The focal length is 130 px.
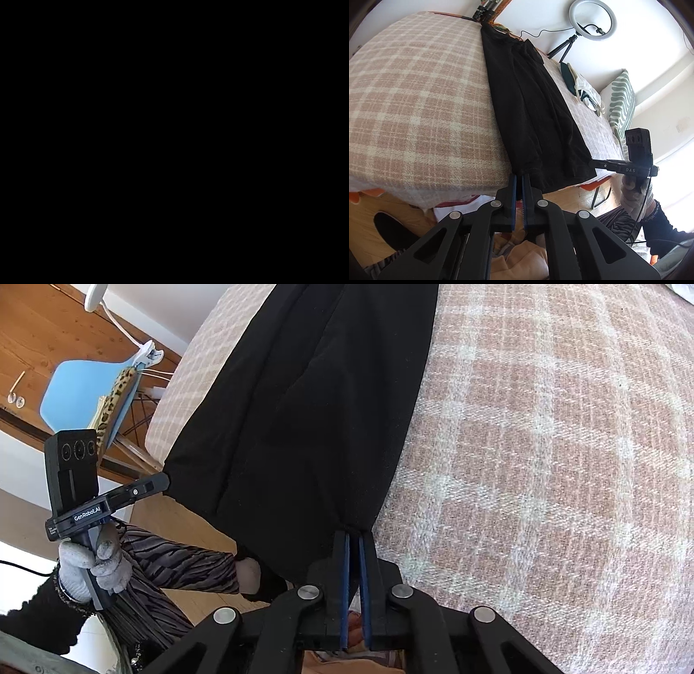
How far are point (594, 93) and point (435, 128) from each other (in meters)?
0.641

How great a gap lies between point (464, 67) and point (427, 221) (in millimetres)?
438

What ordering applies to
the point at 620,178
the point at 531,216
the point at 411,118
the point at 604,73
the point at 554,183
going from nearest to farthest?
the point at 531,216
the point at 411,118
the point at 554,183
the point at 620,178
the point at 604,73

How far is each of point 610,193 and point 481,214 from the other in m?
1.584

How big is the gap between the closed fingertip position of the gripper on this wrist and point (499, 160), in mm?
32

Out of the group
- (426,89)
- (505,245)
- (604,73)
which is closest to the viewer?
(426,89)

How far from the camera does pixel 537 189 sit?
0.312 ft

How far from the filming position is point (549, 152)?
19.9 cm

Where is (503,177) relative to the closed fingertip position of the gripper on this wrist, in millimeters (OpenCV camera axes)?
(-16, 3, 11)

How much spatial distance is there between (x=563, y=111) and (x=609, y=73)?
0.879m

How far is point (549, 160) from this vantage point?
0.630 feet

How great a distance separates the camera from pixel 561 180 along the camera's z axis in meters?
0.190

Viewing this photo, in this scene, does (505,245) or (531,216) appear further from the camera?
(505,245)

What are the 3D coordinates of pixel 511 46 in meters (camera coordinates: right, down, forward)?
(-0.021, -0.274, 0.307)

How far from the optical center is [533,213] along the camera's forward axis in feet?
0.231

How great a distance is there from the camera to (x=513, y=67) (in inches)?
10.05

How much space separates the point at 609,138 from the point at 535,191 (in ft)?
2.123

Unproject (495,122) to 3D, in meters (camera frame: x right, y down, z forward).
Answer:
(-0.031, -0.026, 0.168)

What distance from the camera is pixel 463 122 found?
0.142 metres

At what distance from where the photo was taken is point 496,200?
81 mm

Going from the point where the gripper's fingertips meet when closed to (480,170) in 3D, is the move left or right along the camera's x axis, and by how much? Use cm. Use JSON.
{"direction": "left", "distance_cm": 3.9}

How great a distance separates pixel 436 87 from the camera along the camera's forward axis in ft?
0.450

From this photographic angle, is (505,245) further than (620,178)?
No

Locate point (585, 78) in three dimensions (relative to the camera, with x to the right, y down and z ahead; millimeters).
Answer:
(486, -467, 795)

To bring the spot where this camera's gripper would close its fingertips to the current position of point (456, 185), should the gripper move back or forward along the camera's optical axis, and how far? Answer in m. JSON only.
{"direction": "back", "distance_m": 0.021}

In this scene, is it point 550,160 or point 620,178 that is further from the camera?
point 620,178

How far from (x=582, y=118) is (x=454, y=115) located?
37.8 cm
